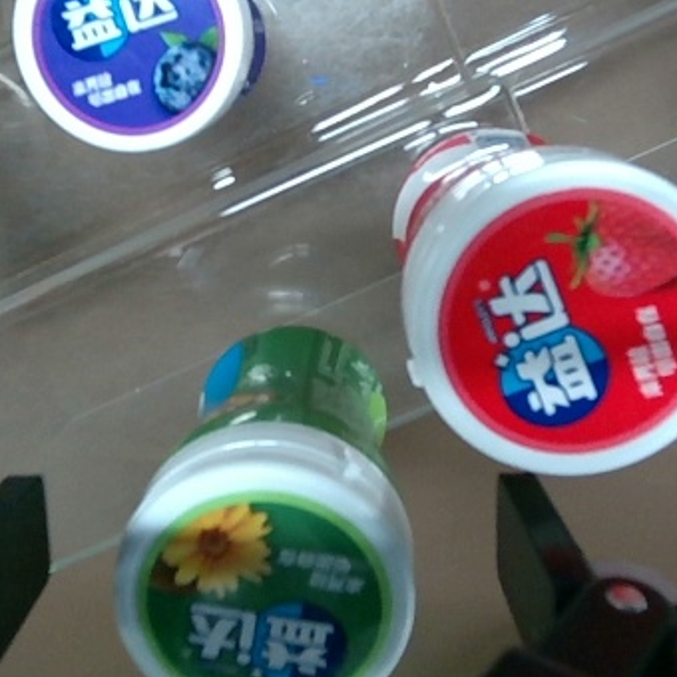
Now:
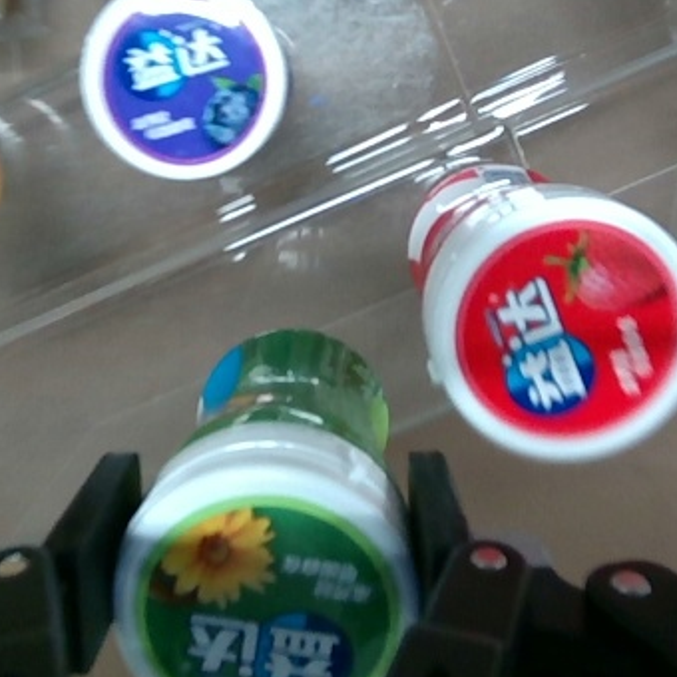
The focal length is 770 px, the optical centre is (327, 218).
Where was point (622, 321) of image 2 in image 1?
[642, 311]
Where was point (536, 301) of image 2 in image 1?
[536, 288]
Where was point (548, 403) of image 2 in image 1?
[552, 410]
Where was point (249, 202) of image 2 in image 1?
[222, 177]
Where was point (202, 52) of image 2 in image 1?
[147, 4]
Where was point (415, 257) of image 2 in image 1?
[399, 236]
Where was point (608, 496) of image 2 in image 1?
[619, 485]
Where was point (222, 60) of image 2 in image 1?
[170, 12]
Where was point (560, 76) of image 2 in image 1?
[564, 31]
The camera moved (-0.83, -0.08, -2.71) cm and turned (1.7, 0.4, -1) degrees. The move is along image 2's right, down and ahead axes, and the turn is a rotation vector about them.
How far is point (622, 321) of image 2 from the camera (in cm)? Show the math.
Match in image 1: (642, 311)
Lens distortion: small
Without the rotation = (642, 311) rotated by (-1.7, -0.4, 1) degrees = (635, 339)
Shift in y = 339 − 321 = 18 px
Pixels from centre = 339 − 218 = 121 px
Depth = (focal length × move down − pixels from centre × move ahead) ÷ shift = (770 × (-0.08) − 121 × (-2.71)) ÷ 18 = (-61.6 − (-327.91)) ÷ 18 = 266.31 ÷ 18 = 14.8 cm
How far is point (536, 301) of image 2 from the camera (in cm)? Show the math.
Match in image 1: (536, 288)
Lens distortion: small
Without the rotation = (536, 288) rotated by (-1.7, -0.4, 1) degrees = (529, 315)
Shift in y = 315 − 301 = 14 px
Pixels from centre = 315 − 218 = 97 px
Depth = (focal length × move down − pixels from centre × move ahead) ÷ shift = (770 × (-0.08) − 97 × (-2.71)) ÷ 14 = (-61.6 − (-262.87)) ÷ 14 = 201.27 ÷ 14 = 14.4 cm
